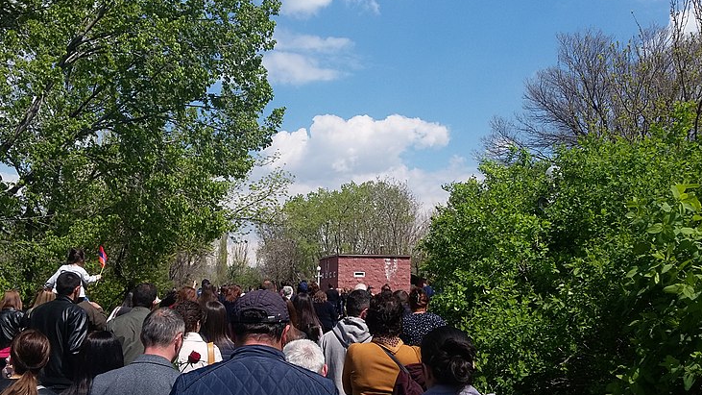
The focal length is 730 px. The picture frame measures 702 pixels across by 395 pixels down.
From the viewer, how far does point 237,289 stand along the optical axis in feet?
39.3

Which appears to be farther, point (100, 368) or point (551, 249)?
point (551, 249)

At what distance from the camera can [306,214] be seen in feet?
245

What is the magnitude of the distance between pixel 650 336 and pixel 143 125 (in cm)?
1955

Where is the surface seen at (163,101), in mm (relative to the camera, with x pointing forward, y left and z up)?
(21906, 5636, 2890)

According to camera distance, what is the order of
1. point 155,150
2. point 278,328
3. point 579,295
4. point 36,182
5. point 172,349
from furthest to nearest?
point 155,150
point 36,182
point 579,295
point 172,349
point 278,328

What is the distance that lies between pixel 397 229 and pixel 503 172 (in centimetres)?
5939

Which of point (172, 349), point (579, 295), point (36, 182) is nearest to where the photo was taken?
point (172, 349)

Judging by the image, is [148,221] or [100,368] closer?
[100,368]

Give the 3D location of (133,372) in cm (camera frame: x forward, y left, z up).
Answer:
(388, 116, -93)

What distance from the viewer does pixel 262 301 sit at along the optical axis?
300 centimetres

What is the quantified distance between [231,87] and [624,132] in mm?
13486

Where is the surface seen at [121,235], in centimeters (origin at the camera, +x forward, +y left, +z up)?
(2666, 841, -141)

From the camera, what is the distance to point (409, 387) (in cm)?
498

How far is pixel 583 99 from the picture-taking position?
107 feet

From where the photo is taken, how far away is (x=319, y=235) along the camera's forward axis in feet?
245

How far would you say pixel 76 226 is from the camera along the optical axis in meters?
19.5

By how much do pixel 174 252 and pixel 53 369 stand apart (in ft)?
79.9

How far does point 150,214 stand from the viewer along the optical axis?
2271 cm

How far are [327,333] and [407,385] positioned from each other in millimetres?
1452

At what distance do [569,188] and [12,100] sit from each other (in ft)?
42.9

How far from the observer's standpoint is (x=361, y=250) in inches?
2817

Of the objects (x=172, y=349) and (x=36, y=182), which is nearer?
(x=172, y=349)
